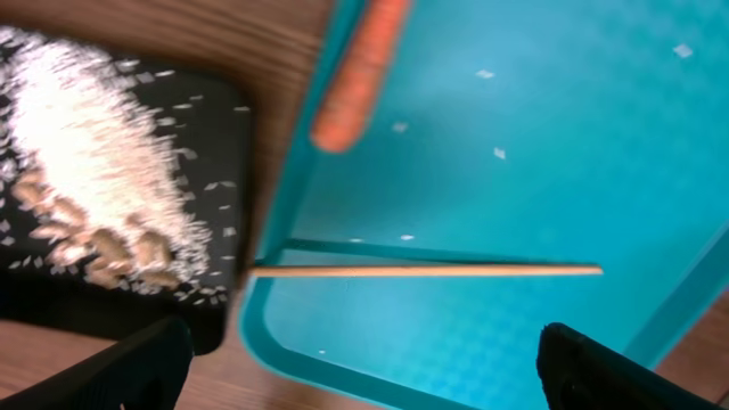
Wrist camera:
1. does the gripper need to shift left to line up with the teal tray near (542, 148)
No.
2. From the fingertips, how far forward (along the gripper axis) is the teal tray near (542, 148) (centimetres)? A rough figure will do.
Approximately 15 cm.
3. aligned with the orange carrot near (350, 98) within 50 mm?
Yes.
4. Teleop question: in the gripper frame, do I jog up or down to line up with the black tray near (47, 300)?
It's down.
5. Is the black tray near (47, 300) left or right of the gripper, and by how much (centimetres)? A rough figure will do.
For the black tray near (47, 300): 23 cm left.
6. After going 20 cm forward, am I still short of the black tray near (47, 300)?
No.
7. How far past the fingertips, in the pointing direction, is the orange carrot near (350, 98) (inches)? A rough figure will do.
5 in in the pointing direction.
